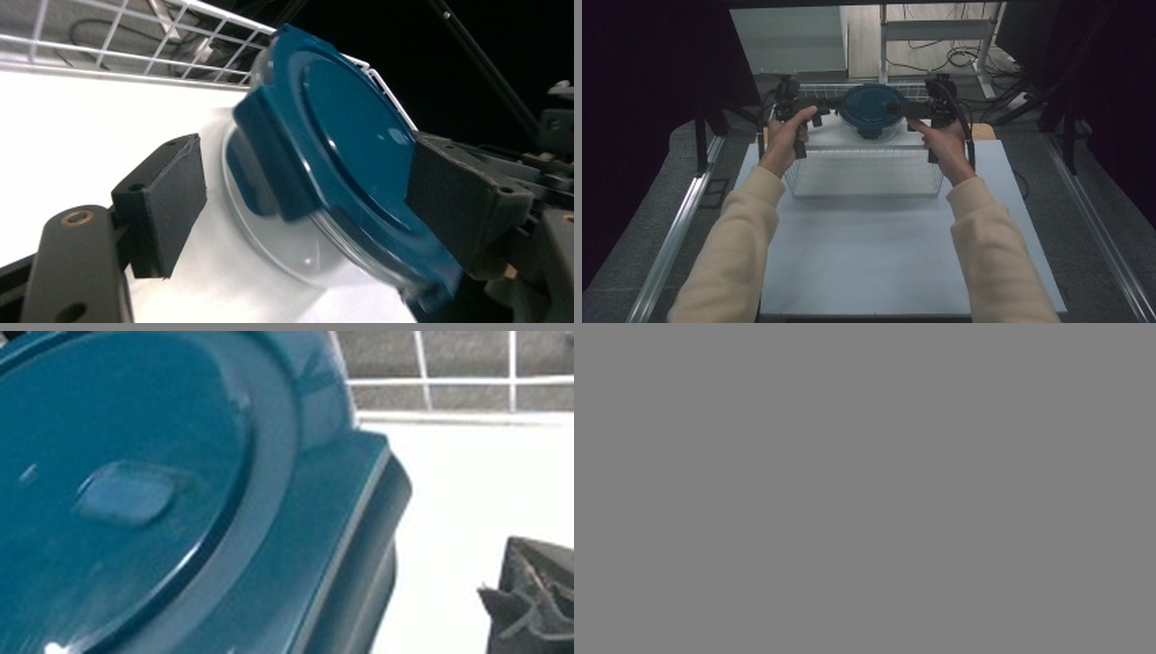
Give me the range from the camera to the spot at pixel <483, 458>.
42.6 cm
Quick one: depth of the spot at pixel <553, 627>?
8.7 cm
Ranking the spot at pixel <555, 532> and the spot at pixel <508, 652> by distance from the camera, which comes out farther?
The spot at pixel <555, 532>
Tell me how far into the scene the spot at pixel <541, 557> sits, measured from the camera.
9.4 cm
What's the range from the camera to the spot at pixel <427, 471>?
42.9 cm
is the spot at pixel <455, 513> further away than 60 cm from cam
Nope
what's the real distance the spot at pixel <427, 471> to the spot at pixel <541, 557>
34.0 cm
